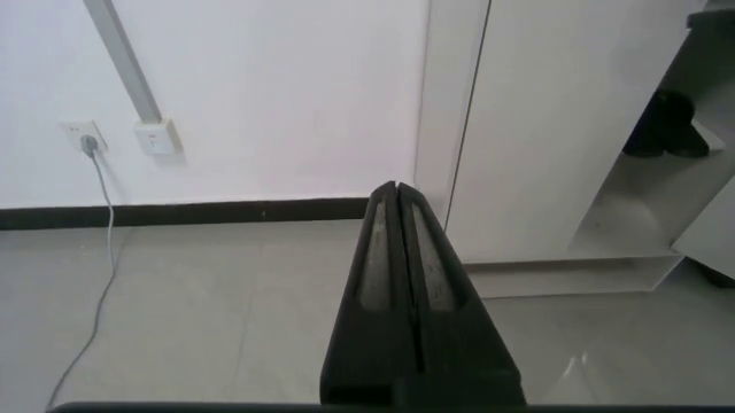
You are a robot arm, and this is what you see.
1. Which of the spot at (175, 102) and the spot at (666, 31) is the camera farther from?
Looks like the spot at (175, 102).
2. How long would a straight line from the spot at (175, 102) to the spot at (559, 107) be? Answer in cm.
Close to 59.9 cm.
3. Estimate, in the real 3D scene, the distance from the spot at (152, 223) to the spot at (95, 157). Answer in cm.
17.7 cm or so.
4. please estimate depth for the spot at (152, 223)
Answer in cm.
Close to 82.9 cm.
5. Is the spot at (559, 107) set back farther from the camera than the spot at (190, 358)? Return a boolean.
False
